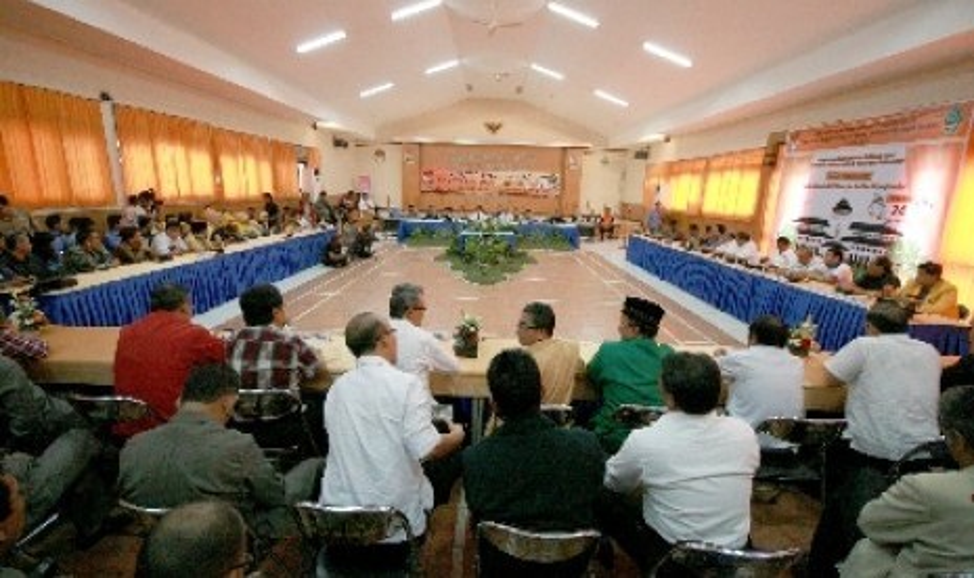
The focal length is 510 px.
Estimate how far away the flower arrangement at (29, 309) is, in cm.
318.8
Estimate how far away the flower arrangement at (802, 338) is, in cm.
318.6
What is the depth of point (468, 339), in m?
2.986
